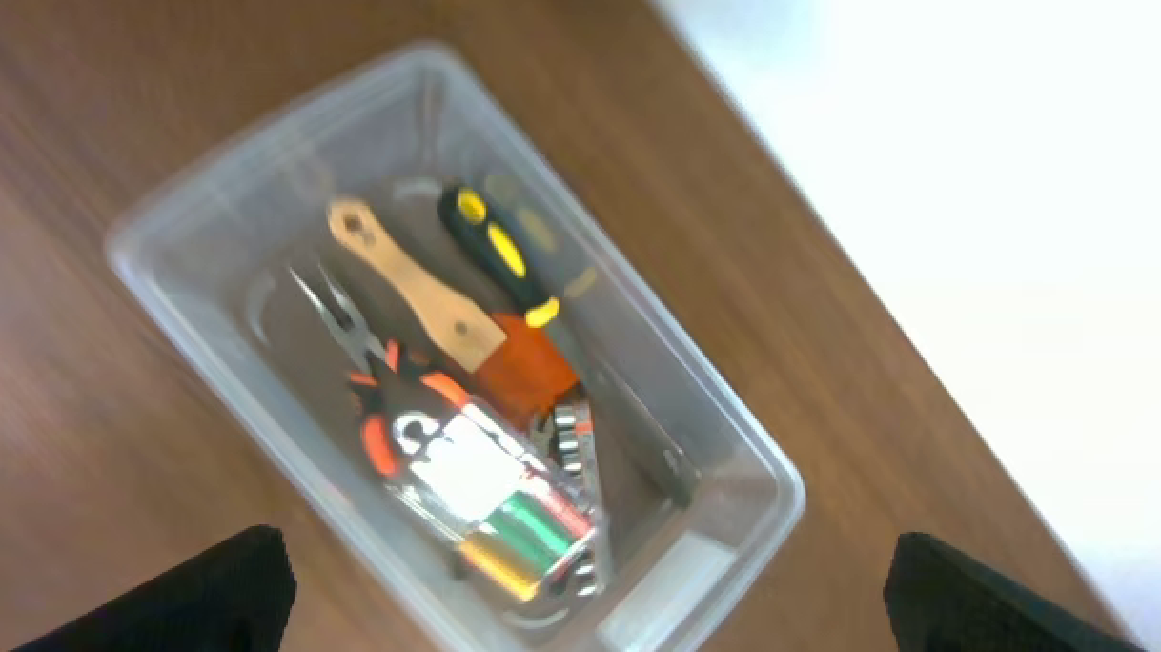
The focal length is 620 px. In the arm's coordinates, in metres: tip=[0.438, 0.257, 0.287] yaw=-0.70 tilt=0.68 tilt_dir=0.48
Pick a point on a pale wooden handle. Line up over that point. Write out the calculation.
Pale wooden handle: at (466, 334)
Going straight down, the gripper lands at: (449, 479)
Error right in the picture: about 0.008 m
Error up in the picture: about 0.085 m
Picture right, in the arm's axes = (cos(yaw), sin(yaw)) = (cos(-0.70), sin(-0.70)) = (0.765, -0.644)
Picture up, in the arm's axes = (-sin(yaw), cos(yaw)) = (0.644, 0.765)
Move = error right * picture right + error up * picture up = 0.008 * (0.765, -0.644) + 0.085 * (0.644, 0.765) = (0.061, 0.060) m
Target = tip + move = (0.438, 0.257) + (0.061, 0.060) = (0.499, 0.317) m
Length of the move = sqrt(0.061^2 + 0.060^2) = 0.086 m
Lined up to begin with (within 0.02 m)? 0.086 >= 0.02, so no
